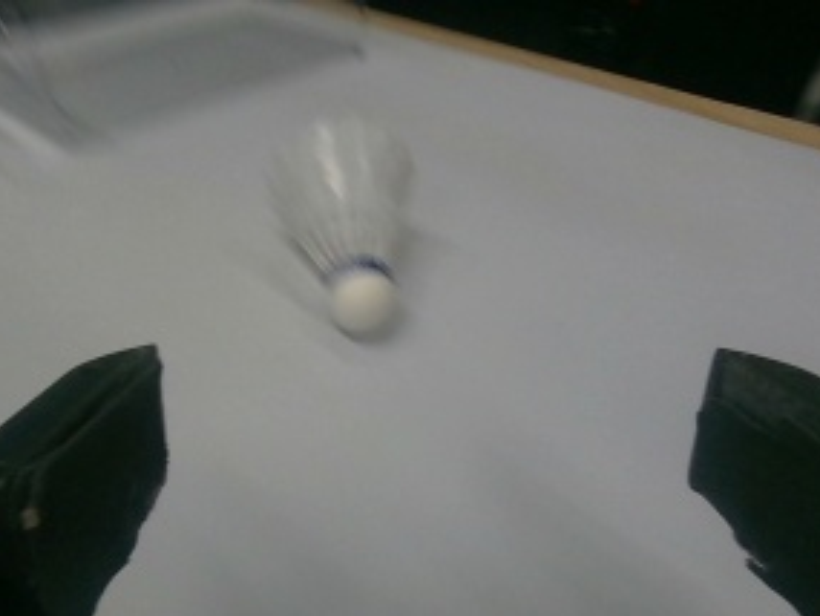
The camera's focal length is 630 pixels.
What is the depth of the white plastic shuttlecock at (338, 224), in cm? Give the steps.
True size ~ 5.0 cm
Edges: (281, 218), (401, 232)
Apparent size = sqrt((401 - 281)**2 + (232 - 218)**2) = 121 px
Depth = focal length * true size / apparent size = 630 * 5.0 / 121 = 26.0 cm
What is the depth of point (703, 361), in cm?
22.8
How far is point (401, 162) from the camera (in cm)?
25.3
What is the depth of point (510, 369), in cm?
22.4
